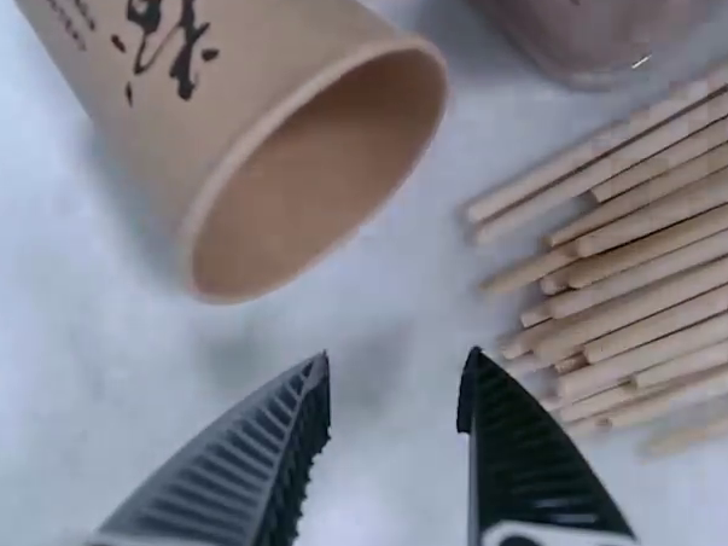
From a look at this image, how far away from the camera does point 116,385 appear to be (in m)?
0.173

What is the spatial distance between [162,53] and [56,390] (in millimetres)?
129

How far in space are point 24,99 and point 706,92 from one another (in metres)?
0.200

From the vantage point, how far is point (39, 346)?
0.177 meters

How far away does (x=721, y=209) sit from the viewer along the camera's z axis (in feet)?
0.451

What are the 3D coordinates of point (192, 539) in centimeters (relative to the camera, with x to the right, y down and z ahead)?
(-2.4, 3.7, 7.5)

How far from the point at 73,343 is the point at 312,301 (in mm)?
80

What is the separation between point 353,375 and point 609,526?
0.091 metres

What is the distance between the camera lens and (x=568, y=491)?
84 mm

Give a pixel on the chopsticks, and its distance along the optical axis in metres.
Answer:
(625, 286), 0.140 metres

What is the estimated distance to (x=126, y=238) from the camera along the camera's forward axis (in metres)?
0.172

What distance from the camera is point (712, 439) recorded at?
0.465ft

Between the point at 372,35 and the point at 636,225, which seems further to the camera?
the point at 636,225

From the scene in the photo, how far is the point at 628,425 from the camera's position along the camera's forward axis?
14.7 cm

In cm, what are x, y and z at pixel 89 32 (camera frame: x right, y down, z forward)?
(-5.2, -4.6, 10.3)

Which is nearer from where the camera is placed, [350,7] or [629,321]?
[350,7]

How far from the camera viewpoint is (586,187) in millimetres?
143

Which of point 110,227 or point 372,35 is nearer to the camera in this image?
point 372,35
